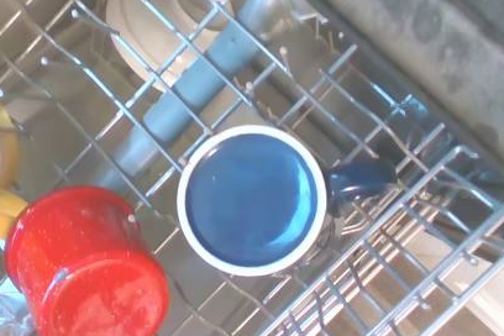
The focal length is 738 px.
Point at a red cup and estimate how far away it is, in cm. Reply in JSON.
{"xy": [86, 278], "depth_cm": 41.8}
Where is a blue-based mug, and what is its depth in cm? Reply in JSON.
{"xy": [253, 200], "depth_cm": 41.7}
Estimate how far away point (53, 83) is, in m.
0.585
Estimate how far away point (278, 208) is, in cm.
41.3
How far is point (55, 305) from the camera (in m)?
0.417
